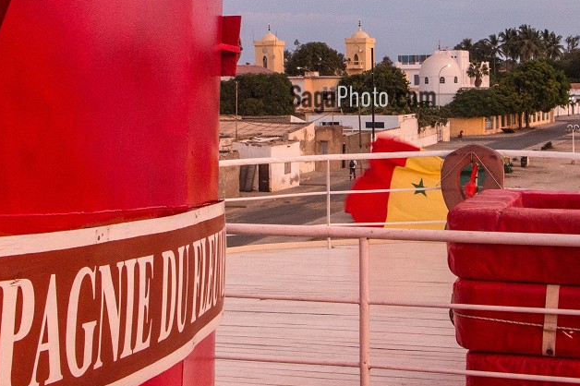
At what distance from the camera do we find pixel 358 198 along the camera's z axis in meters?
10.4

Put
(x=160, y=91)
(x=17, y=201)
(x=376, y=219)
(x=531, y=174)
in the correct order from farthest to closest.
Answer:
1. (x=531, y=174)
2. (x=376, y=219)
3. (x=160, y=91)
4. (x=17, y=201)

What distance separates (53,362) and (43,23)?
2.81 feet

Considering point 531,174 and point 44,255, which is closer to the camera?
point 44,255

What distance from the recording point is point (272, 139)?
5118 cm

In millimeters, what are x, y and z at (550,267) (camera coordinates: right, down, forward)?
(1208, 344, 4056)

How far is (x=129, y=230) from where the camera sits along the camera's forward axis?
260 centimetres

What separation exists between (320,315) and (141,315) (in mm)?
3942

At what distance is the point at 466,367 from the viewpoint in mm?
4343

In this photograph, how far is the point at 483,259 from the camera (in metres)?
4.14

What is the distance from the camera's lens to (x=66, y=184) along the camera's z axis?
7.91 ft

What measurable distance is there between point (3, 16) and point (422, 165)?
8521mm

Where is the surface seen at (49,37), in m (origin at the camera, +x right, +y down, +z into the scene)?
(-0.62, -0.41, 2.32)

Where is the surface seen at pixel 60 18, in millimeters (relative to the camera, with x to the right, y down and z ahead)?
(-603, -463, 2345)

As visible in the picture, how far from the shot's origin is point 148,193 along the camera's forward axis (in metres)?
2.79

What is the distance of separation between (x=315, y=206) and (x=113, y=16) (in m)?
43.0

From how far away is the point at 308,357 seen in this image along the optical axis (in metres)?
5.30

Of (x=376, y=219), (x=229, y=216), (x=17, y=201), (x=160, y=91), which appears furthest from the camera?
(x=229, y=216)

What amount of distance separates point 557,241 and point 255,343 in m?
2.48

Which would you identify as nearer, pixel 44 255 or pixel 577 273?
pixel 44 255

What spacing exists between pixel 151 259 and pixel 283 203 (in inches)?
1784

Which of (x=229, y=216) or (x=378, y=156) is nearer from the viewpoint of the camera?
(x=378, y=156)

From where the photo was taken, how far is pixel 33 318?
2245 mm
